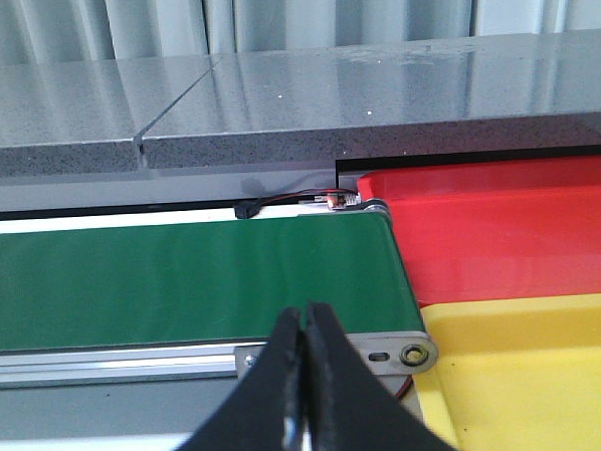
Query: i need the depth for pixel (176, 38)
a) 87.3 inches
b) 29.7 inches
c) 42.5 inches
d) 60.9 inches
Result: c
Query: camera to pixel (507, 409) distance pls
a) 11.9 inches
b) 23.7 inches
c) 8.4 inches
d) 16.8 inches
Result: a
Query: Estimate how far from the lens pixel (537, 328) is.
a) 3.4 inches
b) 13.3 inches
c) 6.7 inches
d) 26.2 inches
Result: b
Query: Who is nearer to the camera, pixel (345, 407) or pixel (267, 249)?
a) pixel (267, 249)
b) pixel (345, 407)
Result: b
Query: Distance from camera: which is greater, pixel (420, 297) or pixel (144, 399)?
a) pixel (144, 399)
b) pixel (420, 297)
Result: b
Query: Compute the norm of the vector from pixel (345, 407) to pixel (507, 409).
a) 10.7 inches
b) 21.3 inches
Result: a
